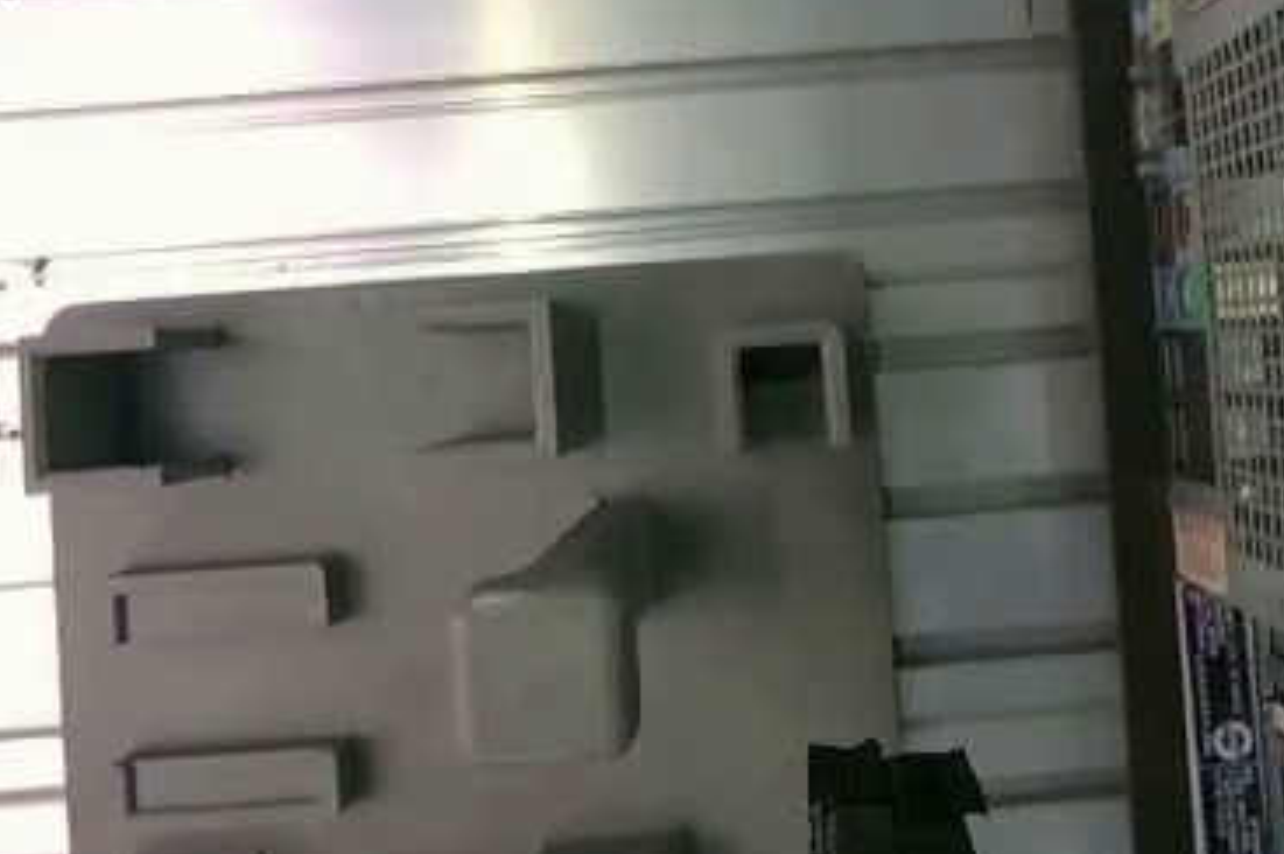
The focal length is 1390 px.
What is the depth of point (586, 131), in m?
0.372
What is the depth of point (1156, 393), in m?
0.353
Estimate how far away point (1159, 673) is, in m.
0.352
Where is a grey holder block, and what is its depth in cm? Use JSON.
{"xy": [547, 631], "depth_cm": 22.5}
